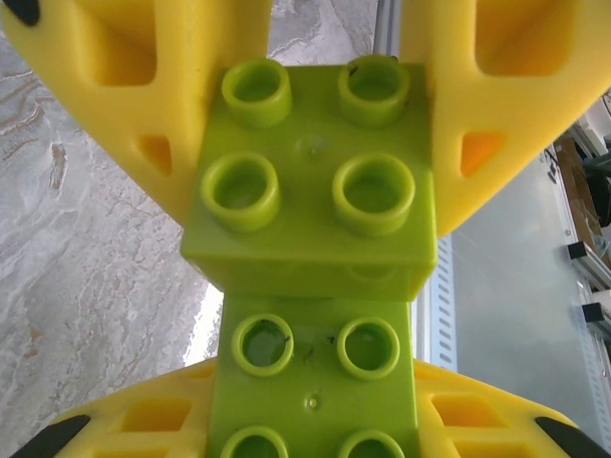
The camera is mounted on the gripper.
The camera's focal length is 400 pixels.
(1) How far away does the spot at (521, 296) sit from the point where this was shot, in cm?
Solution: That's 49.2cm.
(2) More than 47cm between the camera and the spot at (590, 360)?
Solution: Yes.
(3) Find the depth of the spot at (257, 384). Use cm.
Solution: Depth: 6.0cm.
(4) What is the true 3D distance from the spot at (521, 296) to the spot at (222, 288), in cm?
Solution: ~52.1cm
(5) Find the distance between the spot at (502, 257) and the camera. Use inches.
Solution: Maybe 19.4in.
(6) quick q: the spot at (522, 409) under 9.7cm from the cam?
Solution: Yes.
